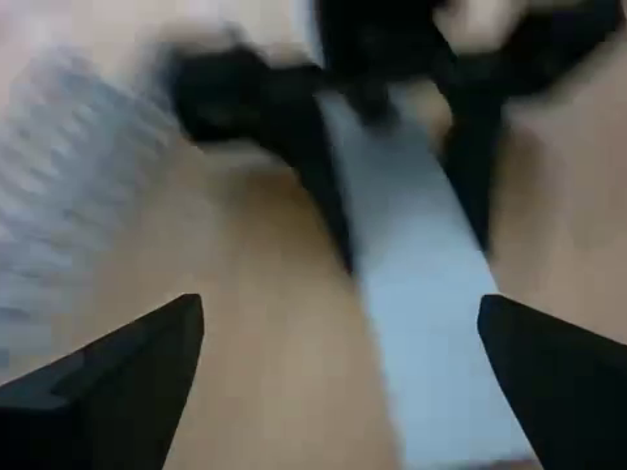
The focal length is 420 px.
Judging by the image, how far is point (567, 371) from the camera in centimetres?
7.7

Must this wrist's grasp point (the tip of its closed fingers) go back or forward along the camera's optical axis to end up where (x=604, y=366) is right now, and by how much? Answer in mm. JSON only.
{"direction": "back", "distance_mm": 40}

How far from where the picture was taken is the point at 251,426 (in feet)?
0.582

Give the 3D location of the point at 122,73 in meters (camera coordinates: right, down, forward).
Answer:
(-0.143, -0.120, 0.311)

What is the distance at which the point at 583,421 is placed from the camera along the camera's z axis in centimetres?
7.3

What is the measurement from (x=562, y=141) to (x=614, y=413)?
22.0cm

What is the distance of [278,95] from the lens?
8.35 inches

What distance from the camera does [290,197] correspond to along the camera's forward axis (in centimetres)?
24.5

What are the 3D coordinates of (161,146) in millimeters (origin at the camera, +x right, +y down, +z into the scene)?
(-100, -58, 276)

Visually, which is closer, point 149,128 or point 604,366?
point 604,366

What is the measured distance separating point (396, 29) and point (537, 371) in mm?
159

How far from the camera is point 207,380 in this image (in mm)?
190

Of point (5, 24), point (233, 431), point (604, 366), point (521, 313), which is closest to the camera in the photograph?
point (604, 366)

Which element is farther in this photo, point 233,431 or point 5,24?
point 5,24

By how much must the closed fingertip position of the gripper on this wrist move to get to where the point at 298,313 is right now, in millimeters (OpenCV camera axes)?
(-15, 19, 98)

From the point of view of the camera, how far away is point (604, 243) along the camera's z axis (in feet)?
0.679

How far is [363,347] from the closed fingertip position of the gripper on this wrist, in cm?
9.2

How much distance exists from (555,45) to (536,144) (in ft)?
0.206

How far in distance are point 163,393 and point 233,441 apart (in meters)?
0.107

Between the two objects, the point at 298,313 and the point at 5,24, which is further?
the point at 5,24

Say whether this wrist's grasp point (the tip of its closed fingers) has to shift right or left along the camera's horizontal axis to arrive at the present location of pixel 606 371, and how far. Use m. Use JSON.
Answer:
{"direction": "right", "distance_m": 0.039}

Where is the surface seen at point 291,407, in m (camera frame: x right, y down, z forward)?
(-0.009, 0.075, 0.181)

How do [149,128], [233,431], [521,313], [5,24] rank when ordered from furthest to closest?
[5,24], [149,128], [233,431], [521,313]

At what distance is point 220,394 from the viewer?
0.611 ft

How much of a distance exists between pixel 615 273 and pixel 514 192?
2.40 inches

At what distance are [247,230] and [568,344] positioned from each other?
0.179 meters

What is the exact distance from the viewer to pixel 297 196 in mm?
245
